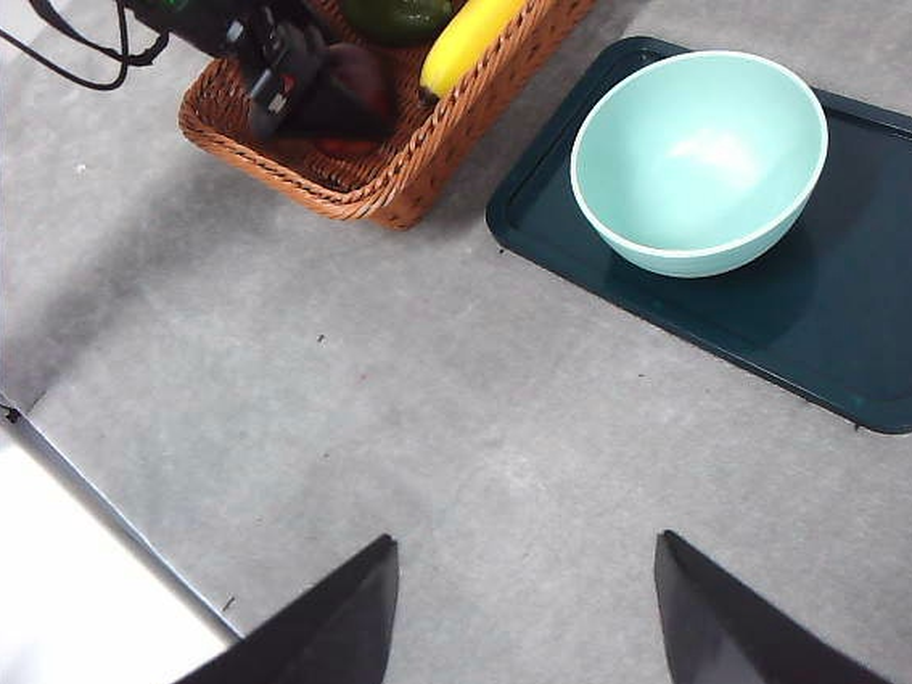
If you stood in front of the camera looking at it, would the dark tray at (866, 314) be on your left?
yes

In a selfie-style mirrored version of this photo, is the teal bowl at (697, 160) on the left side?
yes

